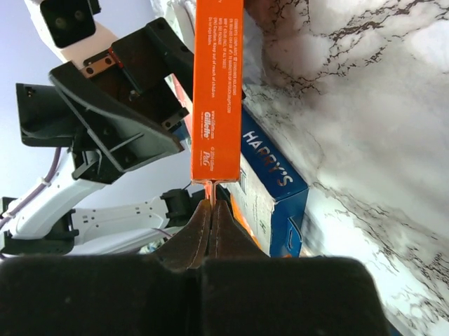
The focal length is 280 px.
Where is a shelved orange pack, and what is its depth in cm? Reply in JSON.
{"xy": [219, 27], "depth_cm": 12.8}
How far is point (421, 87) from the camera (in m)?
0.106
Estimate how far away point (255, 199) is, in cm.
25.9
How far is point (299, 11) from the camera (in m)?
0.159
